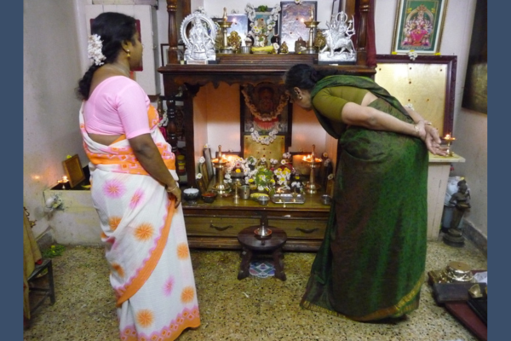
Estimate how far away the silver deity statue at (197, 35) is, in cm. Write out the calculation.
Edges: (198, 10), (198, 64)
Real size ~ 38.9 cm
Apparent size = 64 - 10 = 54 px
Focal length ~ 370 px
Depth = focal length * real size / apparent size = 370 * 38.9 / 54 = 266.5 cm
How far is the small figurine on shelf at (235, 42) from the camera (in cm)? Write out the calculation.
Edges: (234, 30), (234, 52)
Real size ~ 16.7 cm
Apparent size = 52 - 30 = 22 px
Depth = focal length * real size / apparent size = 370 * 16.7 / 22 = 280.9 cm
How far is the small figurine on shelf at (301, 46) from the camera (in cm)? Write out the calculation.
Edges: (300, 36), (300, 53)
Real size ~ 13.0 cm
Apparent size = 53 - 36 = 17 px
Depth = focal length * real size / apparent size = 370 * 13.0 / 17 = 282.9 cm
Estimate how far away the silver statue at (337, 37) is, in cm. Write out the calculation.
Edges: (339, 12), (338, 62)
Real size ~ 36.4 cm
Apparent size = sqrt((339 - 338)**2 + (62 - 12)**2) = 50 px
Depth = focal length * real size / apparent size = 370 * 36.4 / 50 = 269.4 cm
